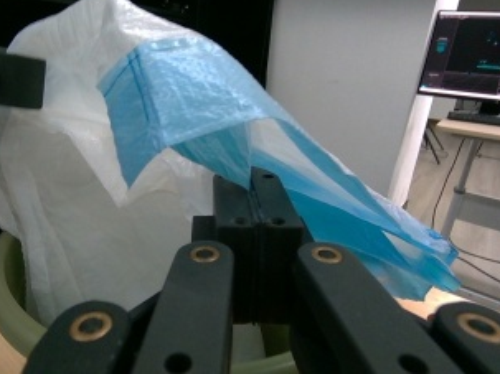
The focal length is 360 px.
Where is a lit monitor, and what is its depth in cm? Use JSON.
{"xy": [499, 53], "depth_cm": 145.1}
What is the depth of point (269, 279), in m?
0.079
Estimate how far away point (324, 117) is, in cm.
182.8
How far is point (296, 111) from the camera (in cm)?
190.3
